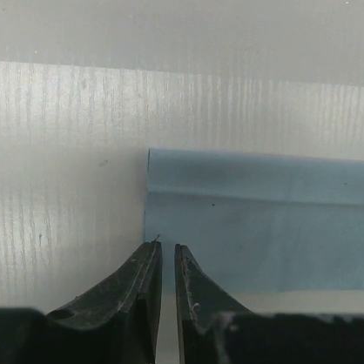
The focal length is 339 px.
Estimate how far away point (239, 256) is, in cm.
16.8
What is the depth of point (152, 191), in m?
0.16
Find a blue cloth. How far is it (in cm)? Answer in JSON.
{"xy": [278, 226], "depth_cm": 16.9}
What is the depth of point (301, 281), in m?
0.18
